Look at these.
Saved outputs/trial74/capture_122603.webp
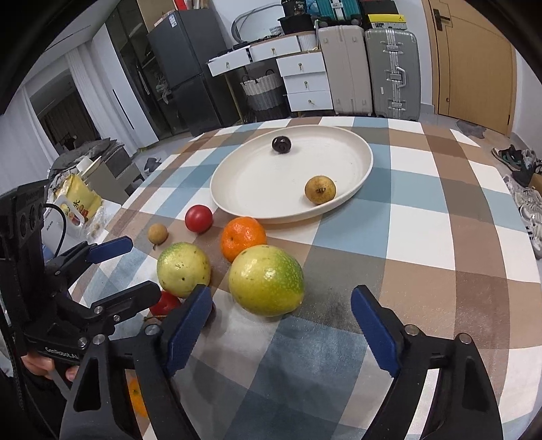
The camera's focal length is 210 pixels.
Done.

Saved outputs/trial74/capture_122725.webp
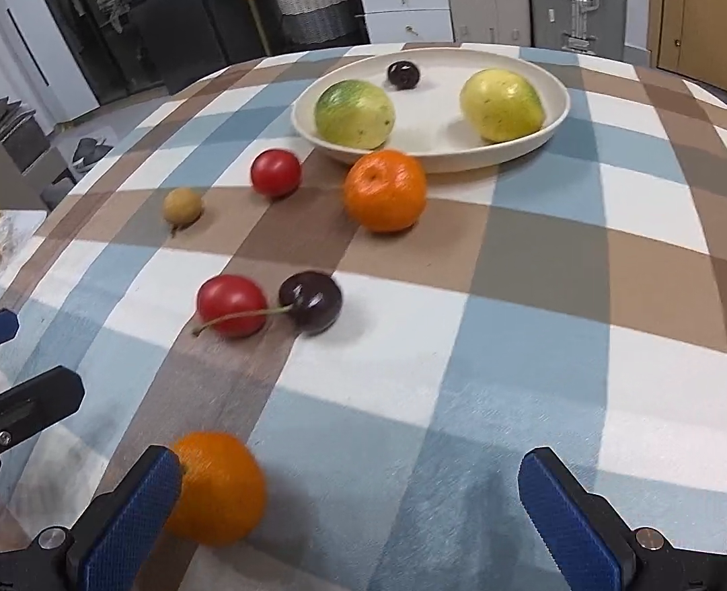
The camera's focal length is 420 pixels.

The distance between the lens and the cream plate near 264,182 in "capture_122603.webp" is 0.253 m.
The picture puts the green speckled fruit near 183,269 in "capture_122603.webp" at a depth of 0.143 m.
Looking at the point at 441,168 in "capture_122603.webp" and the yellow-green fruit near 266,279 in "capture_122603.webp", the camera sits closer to the yellow-green fruit near 266,279 in "capture_122603.webp".
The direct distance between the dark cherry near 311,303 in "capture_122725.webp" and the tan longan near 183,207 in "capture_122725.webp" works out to 0.135 m.
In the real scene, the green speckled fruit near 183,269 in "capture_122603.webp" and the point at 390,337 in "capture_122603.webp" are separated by 0.141 m, point to point.
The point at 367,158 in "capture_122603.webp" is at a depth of 0.206 m.
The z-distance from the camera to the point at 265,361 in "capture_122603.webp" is 0.125 m.
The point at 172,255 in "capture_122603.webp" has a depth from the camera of 0.146 m.
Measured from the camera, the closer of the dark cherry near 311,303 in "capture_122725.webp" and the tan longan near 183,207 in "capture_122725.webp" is the dark cherry.
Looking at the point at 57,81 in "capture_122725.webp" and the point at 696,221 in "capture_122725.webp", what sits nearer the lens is the point at 696,221 in "capture_122725.webp".
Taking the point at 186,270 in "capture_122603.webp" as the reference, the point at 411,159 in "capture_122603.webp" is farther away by 0.077 m.
